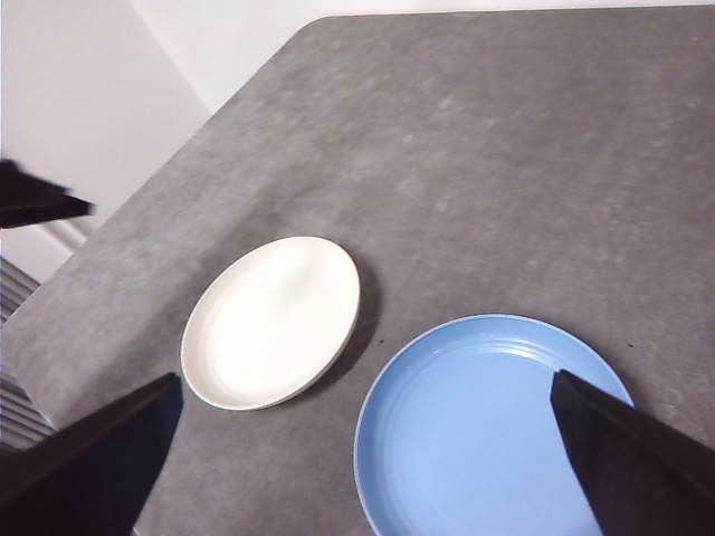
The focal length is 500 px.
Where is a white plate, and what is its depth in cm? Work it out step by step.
Position in the image: (275, 322)
Endpoints: (198, 397), (345, 251)
Size in the image = √((345 - 198)² + (397 - 251)²) = 207 px
True size ≈ 19.6 cm
Distance = focal length × true size / size in the image = 500 × 19.6 / 207 = 47.3 cm
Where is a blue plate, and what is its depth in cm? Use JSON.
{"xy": [492, 430], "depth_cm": 37.5}
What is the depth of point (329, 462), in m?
0.41
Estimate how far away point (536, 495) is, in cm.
34.1
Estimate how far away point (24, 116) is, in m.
1.18
